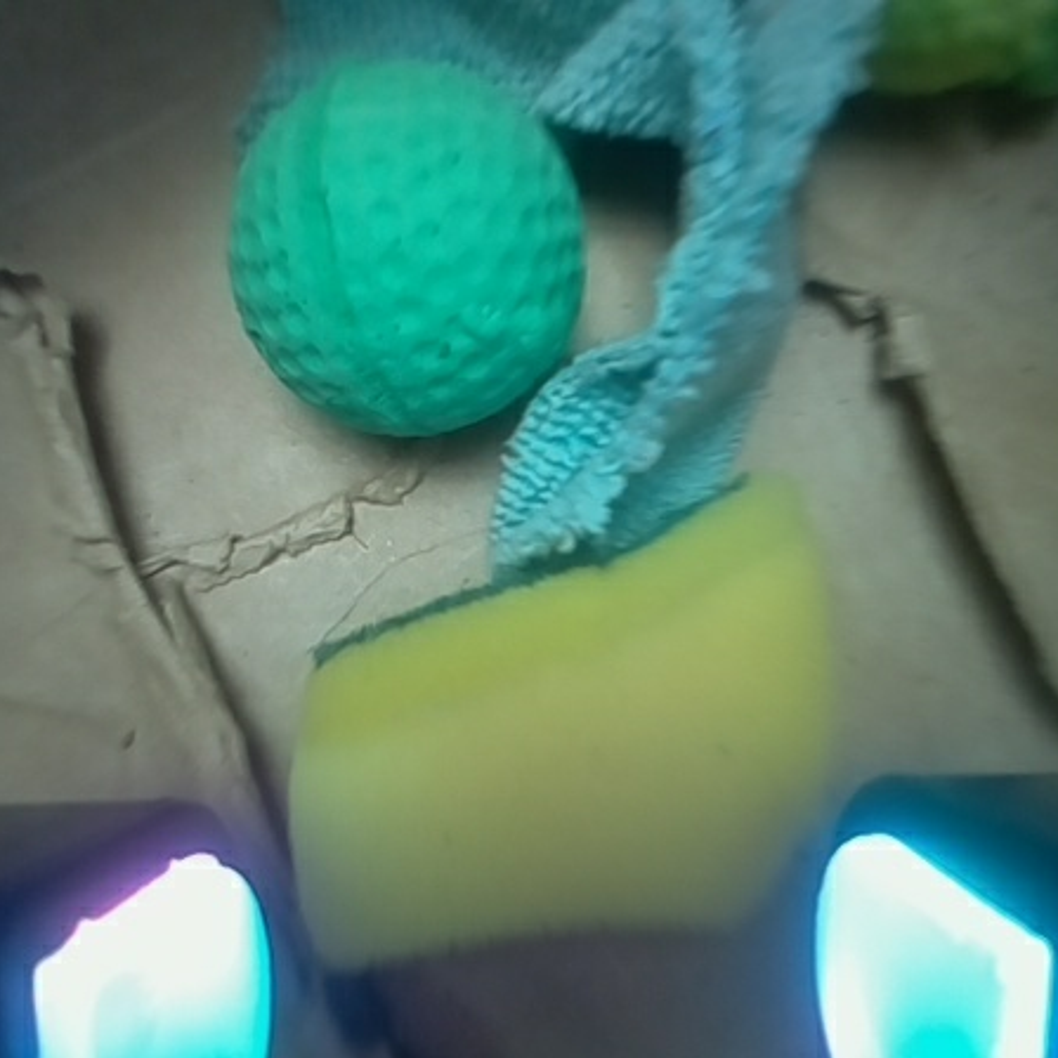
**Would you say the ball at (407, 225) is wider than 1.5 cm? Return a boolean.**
True

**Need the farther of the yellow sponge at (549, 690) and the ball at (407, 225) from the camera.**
The yellow sponge.

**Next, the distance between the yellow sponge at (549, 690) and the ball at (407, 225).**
Roughly 5.2 cm.

